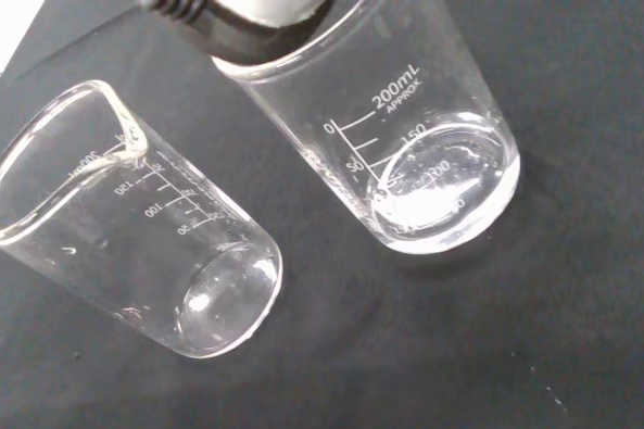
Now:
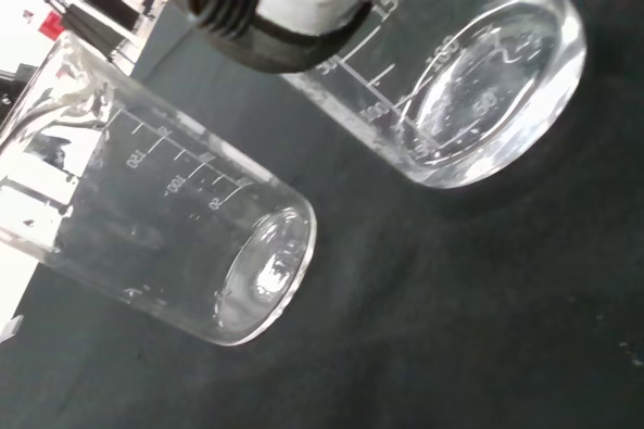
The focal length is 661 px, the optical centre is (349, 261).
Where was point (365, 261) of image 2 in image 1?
[334, 300]
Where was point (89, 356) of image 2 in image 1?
[8, 352]
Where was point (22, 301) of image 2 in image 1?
out of view
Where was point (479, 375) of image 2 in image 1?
[442, 402]
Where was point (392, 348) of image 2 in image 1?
[366, 375]
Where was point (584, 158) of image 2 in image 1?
[518, 251]
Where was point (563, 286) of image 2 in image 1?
[504, 343]
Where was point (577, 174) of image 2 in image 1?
[513, 262]
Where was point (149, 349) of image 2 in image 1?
[92, 351]
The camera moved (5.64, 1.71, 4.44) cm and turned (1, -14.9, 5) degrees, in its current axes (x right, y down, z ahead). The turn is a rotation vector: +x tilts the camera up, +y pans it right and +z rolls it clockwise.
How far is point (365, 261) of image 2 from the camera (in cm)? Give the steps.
Same point in image 1: (334, 300)
Lens distortion: small
With the camera's turn undone = (334, 300) rotated by (-1, 14.9, -5) degrees = (513, 306)
Disparity in x = 513 - 365 = 148 px
Pixels from centre = 513 - 349 = 164 px
Depth = (focal length · move right - pixels from centre · move ahead) / disparity = (661 · 5.64 - 164 · 4.44) / 148 = (3728.04 - 728.16) / 148 = 2999.88 / 148 = 20.3 cm
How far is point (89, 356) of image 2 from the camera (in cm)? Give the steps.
Same point in image 1: (8, 352)
Lens distortion: small
With the camera's turn undone = (8, 352) rotated by (-1, 14.9, -5) degrees = (212, 375)
Disparity in x = 212 - 89 = 123 px
Pixels from centre = 212 - 349 = -137 px
Depth = (focal length · move right - pixels from centre · move ahead) / disparity = (661 · 5.64 - (-137) · 4.44) / 123 = (3728.04 - (-608.28)) / 123 = 4336.32 / 123 = 35.3 cm
